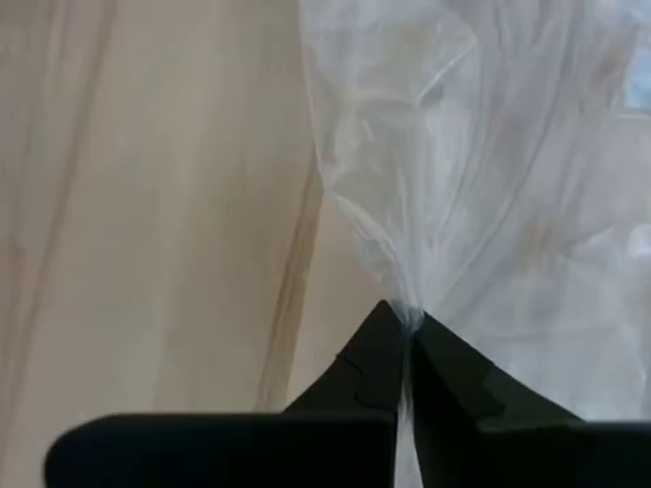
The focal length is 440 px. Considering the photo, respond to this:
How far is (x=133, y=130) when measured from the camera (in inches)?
5.81

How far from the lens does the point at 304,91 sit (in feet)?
0.501

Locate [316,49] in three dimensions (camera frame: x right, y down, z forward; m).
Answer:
(-0.003, -0.067, 0.152)

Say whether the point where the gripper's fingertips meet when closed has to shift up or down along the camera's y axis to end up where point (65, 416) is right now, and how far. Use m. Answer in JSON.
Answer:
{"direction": "down", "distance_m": 0.039}

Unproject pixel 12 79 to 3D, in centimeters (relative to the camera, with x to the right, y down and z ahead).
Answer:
(-9.6, -5.1, 14.2)

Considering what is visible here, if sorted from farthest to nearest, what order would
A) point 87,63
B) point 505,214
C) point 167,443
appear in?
point 505,214
point 87,63
point 167,443

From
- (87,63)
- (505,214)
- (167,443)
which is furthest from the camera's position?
(505,214)

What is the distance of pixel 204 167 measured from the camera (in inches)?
5.94

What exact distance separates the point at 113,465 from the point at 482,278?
151mm

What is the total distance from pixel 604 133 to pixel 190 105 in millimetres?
158

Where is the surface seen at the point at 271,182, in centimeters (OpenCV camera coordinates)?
(-1.8, -2.1, 15.4)

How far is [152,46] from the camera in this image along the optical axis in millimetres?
146

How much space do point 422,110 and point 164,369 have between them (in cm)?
12.8

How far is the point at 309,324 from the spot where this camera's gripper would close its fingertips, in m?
0.059

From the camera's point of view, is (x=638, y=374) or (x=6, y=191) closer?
(x=6, y=191)

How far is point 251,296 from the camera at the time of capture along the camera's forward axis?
157 mm

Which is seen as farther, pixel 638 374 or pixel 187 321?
pixel 638 374

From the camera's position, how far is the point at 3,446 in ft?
0.496

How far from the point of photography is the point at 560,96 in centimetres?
16.3

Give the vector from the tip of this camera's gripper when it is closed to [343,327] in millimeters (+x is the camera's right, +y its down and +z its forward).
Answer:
(-13, 12, 54)

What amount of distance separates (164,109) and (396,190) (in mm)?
83

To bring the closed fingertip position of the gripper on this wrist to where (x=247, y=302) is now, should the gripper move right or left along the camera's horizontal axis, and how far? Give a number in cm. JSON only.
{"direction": "left", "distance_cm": 4.7}

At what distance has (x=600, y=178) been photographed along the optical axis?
0.553 feet

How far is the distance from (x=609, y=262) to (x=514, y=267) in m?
0.044

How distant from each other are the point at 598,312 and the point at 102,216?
193 mm

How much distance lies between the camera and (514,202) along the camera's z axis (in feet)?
0.540

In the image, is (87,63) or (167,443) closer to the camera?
(167,443)
